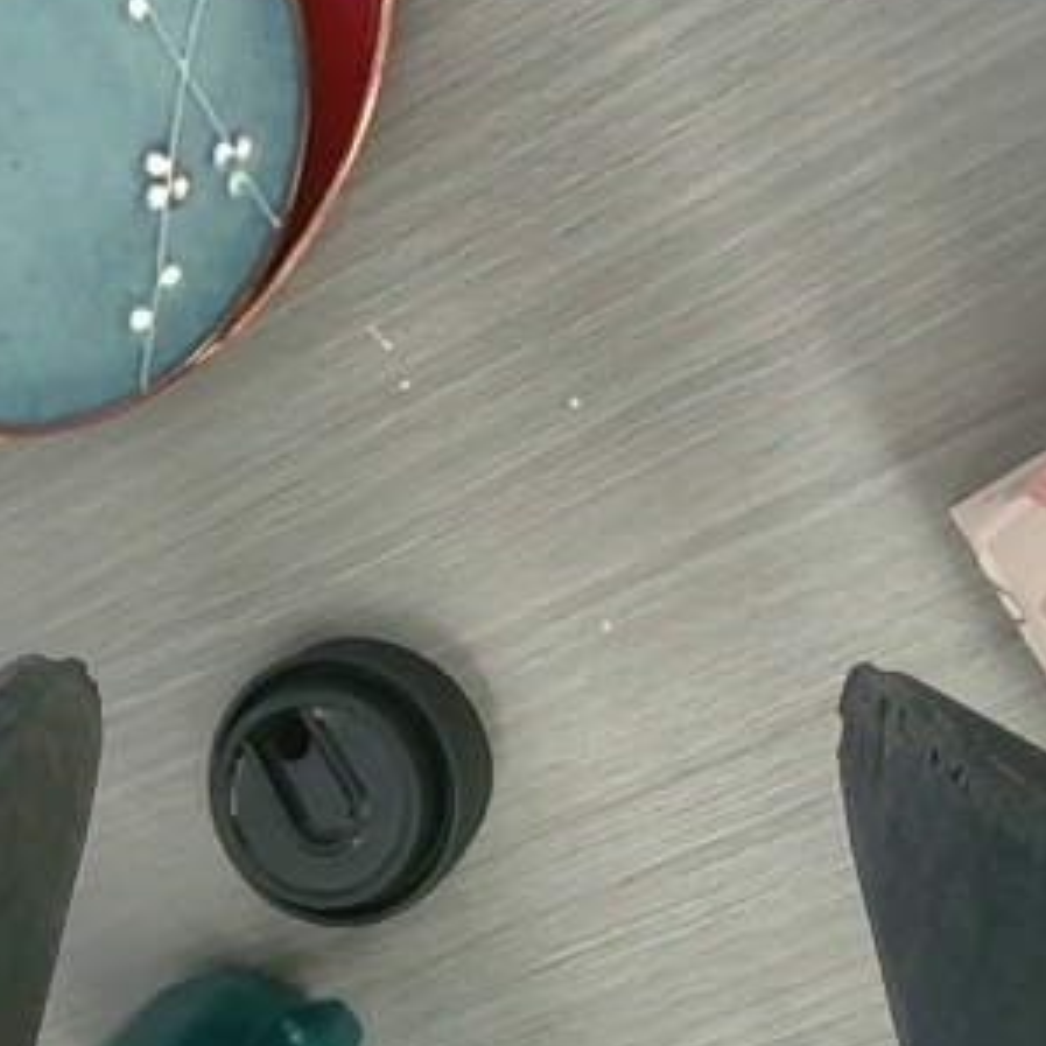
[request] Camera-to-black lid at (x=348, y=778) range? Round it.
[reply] 43 centimeters.
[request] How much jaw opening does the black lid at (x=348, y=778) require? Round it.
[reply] 9 centimeters.
